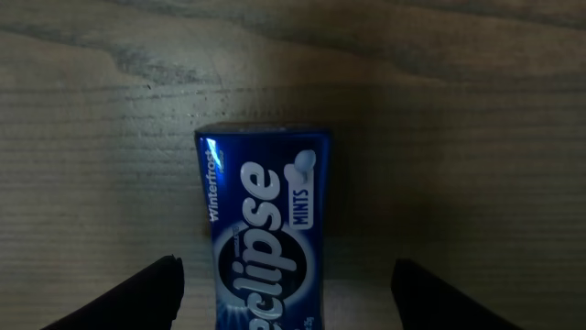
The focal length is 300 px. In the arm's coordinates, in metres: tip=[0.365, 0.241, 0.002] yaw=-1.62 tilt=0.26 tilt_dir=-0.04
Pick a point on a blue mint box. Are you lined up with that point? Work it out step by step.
Blue mint box: pixel (265, 247)
Going straight down, the gripper lands at: (292, 260)
Error right in the image ≈ -0.007 m
Error up in the image ≈ 0.010 m
Image right, in the arm's axes = (cos(yaw), sin(yaw)) = (cos(-1.62), sin(-1.62)) = (-0.049, -0.999)
Image up, in the arm's axes = (-sin(yaw), cos(yaw)) = (0.999, -0.049)
Move = error right * image right + error up * image up = -0.007 * (-0.049, -0.999) + 0.010 * (0.999, -0.049) = (0.010, 0.007) m
Target = tip + move = (0.365, 0.241) + (0.010, 0.007) = (0.375, 0.248) m
Distance to move = sqrt(0.010^2 + 0.007^2) = 0.012 m
Lined up (within 0.02 m)? 0.012 < 0.02, so yes
